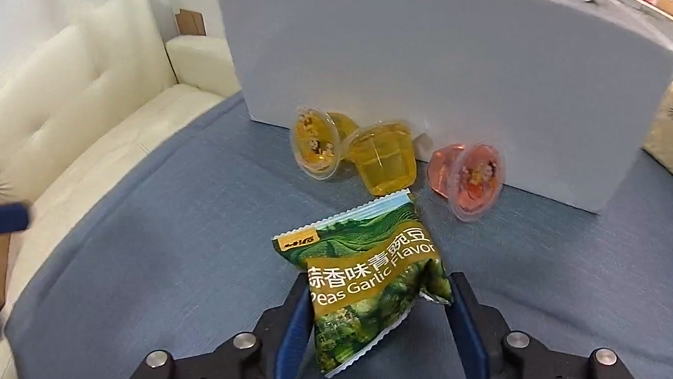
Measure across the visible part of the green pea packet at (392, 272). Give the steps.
Actual span ≈ 4.9 cm
Edge pixels: (312, 303), (438, 255)
Span in the image = √((438 - 312)² + (303 - 255)²) = 135 px
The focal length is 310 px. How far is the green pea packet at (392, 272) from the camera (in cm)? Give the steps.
Depth = focal length × actual span / span in the image = 310 × 4.9 / 135 = 11.3 cm
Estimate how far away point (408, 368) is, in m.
0.12
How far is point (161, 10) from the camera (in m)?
0.85
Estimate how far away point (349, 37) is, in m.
0.16
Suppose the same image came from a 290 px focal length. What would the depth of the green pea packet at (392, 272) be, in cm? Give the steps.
Depth = focal length × actual span / span in the image = 290 × 4.9 / 135 = 10.5 cm
